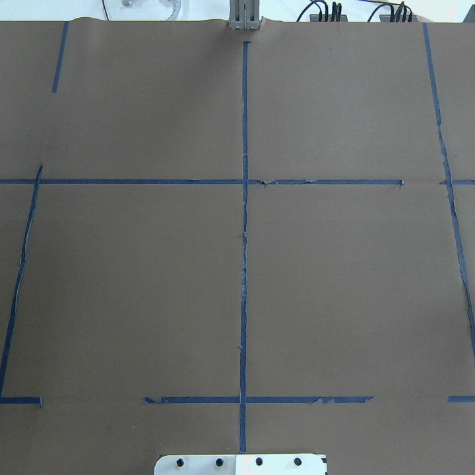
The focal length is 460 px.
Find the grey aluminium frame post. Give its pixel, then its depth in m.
(243, 14), 0.994 m
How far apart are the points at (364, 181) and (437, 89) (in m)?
0.28
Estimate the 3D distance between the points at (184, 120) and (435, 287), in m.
0.58
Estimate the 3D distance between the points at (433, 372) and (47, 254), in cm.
70.6
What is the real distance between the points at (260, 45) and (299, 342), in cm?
64.9
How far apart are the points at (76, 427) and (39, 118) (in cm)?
60.2
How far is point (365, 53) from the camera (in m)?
1.01
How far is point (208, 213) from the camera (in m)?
0.87
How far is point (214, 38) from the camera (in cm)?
102.1
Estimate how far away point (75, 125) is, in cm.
93.7
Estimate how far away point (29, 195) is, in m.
0.89
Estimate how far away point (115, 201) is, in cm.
88.3
